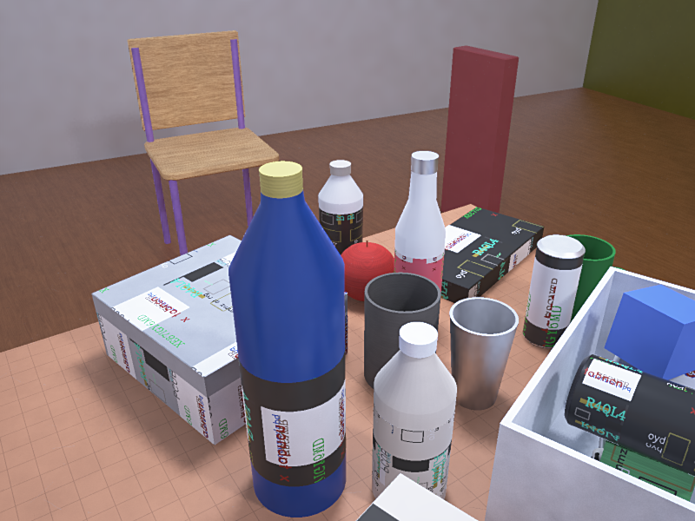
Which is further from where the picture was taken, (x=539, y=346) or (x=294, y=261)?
(x=539, y=346)

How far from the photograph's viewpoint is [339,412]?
1.673ft

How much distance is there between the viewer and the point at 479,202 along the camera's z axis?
2692mm

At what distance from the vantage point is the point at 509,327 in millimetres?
638

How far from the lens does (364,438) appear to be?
2.040 ft

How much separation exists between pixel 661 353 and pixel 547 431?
13.8cm

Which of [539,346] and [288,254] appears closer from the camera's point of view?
[288,254]

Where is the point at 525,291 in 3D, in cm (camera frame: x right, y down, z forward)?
(25.2, 4.4, 86.4)

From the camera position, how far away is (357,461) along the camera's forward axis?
0.596 meters

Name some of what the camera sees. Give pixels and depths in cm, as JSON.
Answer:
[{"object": "cube", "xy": [655, 332], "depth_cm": 56.5}]

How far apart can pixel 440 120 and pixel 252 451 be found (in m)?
3.963

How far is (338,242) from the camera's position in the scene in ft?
2.925

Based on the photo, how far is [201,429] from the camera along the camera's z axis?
24.54 inches

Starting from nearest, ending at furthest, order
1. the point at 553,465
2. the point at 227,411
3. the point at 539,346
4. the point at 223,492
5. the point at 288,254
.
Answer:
the point at 288,254, the point at 553,465, the point at 223,492, the point at 227,411, the point at 539,346

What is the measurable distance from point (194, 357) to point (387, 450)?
0.695ft

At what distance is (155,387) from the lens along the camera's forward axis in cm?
67.0

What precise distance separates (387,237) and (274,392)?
57.1 cm

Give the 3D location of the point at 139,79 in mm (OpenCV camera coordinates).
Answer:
(-790, -688, 2316)
